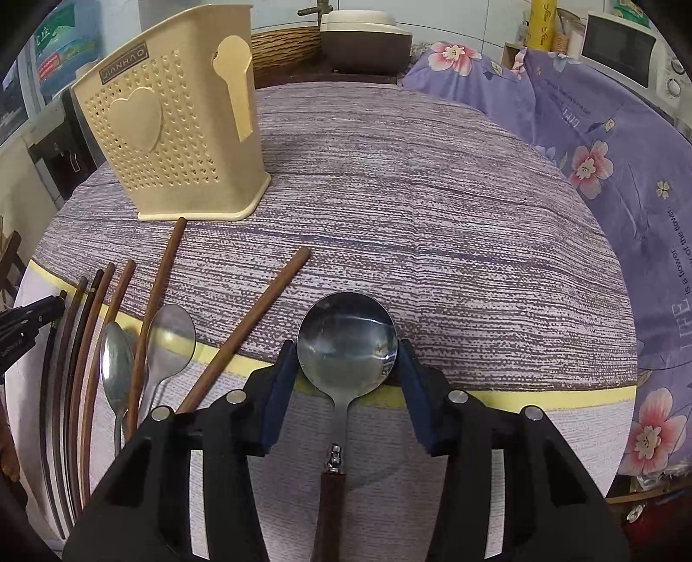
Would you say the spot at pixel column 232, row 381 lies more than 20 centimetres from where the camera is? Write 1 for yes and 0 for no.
0
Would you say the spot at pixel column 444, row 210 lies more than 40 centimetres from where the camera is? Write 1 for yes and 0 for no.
0
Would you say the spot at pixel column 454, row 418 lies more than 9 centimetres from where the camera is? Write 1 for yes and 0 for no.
0
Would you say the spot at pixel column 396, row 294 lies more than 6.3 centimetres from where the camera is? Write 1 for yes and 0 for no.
1
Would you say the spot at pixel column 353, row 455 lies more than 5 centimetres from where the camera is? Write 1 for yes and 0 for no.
1
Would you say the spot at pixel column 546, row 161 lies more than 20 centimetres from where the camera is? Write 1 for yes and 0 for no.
1
